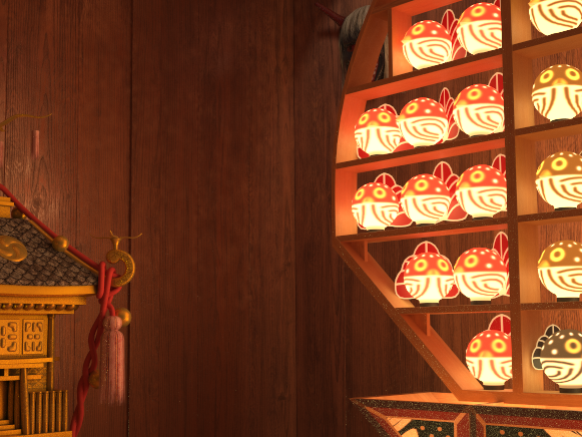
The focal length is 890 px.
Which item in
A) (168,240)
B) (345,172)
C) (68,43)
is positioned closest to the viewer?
(345,172)

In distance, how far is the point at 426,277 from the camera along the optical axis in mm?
2399

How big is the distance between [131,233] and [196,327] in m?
0.44

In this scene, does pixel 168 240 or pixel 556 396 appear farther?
pixel 168 240

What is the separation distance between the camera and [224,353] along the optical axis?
10.9 ft

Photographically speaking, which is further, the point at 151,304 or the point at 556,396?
the point at 151,304

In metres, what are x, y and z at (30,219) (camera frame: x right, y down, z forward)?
(-0.69, 0.00, 2.37)

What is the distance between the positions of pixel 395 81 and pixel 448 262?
537 mm

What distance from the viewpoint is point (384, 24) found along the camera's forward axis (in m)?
2.68

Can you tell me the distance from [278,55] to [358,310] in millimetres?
1113

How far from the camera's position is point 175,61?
3298mm

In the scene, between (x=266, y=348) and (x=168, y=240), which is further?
(x=266, y=348)

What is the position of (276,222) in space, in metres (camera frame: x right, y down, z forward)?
(-0.06, 0.01, 3.59)

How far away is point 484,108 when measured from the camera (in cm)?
232

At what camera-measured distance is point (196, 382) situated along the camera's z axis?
3216 mm

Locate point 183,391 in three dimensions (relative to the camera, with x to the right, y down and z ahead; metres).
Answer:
(-0.39, 0.62, 3.17)

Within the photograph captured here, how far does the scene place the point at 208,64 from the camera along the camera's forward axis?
3.41 metres

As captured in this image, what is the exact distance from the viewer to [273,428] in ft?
11.4

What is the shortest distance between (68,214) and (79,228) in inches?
2.3

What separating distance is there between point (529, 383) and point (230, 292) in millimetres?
1455

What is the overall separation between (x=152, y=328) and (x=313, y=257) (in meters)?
0.78

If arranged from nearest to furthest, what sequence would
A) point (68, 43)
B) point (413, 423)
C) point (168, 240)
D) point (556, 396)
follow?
point (556, 396) → point (413, 423) → point (68, 43) → point (168, 240)

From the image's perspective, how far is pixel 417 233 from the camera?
2436 millimetres
